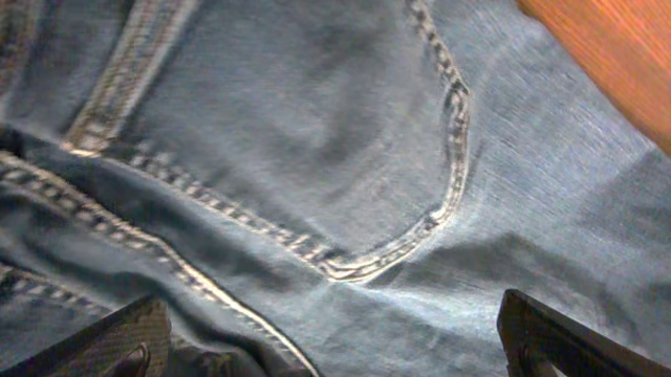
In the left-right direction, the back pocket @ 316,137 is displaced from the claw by 0.3 inches to the left.
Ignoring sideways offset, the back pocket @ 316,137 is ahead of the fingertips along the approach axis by 3.1 inches.
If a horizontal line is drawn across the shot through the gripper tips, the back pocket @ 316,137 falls above it.
